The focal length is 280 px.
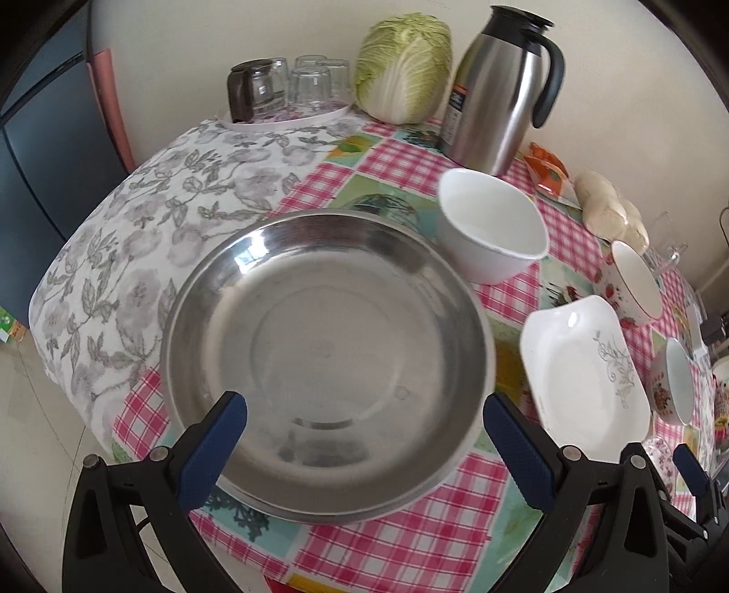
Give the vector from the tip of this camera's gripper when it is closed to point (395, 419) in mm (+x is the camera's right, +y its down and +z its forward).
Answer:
(23, 39, 54)

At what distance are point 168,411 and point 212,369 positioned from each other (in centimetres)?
5.4

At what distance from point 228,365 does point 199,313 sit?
1.80 inches

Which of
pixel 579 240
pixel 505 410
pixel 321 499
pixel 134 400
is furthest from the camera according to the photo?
pixel 579 240

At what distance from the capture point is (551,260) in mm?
278

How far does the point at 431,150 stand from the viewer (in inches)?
14.54

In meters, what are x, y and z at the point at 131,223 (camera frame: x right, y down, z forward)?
(-0.300, -0.117, 0.255)

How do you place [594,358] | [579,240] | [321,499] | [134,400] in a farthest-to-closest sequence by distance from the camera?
[579,240], [594,358], [134,400], [321,499]

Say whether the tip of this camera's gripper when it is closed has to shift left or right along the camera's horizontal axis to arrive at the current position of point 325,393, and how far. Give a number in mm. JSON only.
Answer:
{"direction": "left", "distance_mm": 27}

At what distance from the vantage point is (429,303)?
8.92 inches

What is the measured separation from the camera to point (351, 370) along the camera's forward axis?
0.20 m

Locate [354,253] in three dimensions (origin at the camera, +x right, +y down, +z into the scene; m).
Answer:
(-0.008, -0.053, 0.242)

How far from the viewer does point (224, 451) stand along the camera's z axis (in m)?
0.08

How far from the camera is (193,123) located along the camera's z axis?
0.66 m

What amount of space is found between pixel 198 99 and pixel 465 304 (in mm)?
969

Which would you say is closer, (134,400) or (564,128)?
(134,400)

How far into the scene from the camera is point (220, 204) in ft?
0.90

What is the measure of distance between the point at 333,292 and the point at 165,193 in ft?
0.94

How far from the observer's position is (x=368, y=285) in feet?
0.77

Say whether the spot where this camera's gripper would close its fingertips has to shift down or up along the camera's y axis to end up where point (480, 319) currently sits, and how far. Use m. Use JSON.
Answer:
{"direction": "up", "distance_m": 0.031}

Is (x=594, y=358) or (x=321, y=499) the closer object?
(x=321, y=499)

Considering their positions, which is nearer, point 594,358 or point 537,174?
point 594,358

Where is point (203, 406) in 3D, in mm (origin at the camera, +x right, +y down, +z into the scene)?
(-110, 63, 162)

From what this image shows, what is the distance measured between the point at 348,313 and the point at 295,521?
0.506 ft

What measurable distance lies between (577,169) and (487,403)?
61.5 centimetres

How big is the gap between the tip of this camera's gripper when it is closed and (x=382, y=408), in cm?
6.7

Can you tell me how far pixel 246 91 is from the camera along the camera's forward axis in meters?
0.32
